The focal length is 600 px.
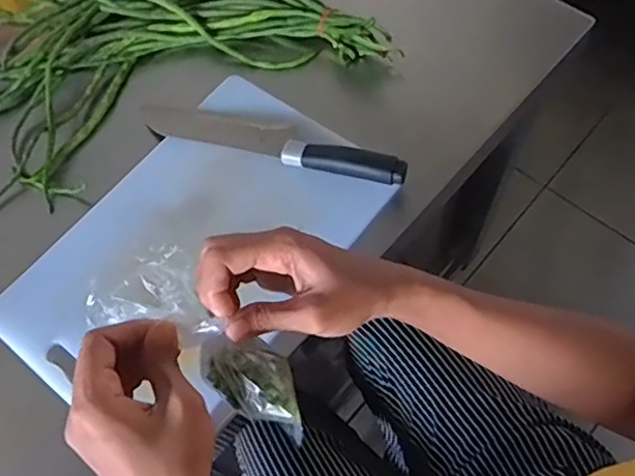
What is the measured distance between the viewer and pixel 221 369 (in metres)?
0.331

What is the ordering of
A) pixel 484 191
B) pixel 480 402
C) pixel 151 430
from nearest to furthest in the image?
pixel 151 430 → pixel 480 402 → pixel 484 191

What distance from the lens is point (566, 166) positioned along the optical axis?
1499 millimetres

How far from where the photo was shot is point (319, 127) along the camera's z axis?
608 millimetres

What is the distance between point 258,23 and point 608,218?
1128mm

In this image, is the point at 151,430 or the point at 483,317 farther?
the point at 483,317

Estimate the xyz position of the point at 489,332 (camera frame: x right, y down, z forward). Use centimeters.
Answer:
(11.0, 6.0, 38.2)

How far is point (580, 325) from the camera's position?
39.6cm

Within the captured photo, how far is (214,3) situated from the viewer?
0.683 m

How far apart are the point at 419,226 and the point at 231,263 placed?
859mm

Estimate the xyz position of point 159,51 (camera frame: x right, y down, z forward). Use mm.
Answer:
(-181, -214, 686)

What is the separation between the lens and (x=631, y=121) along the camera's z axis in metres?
1.549

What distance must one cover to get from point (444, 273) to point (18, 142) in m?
0.796

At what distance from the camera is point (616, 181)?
149.6cm

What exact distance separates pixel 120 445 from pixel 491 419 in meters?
0.394

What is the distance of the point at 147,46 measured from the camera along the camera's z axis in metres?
0.677

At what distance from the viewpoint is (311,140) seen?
1.967 feet

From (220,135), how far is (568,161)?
3.785 ft

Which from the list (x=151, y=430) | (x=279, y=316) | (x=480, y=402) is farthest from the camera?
(x=480, y=402)

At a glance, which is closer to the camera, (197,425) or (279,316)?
(197,425)

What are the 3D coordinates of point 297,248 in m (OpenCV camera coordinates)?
(-0.011, 0.006, 0.340)

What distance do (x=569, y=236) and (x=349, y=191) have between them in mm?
1083

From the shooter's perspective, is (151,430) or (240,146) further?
(240,146)
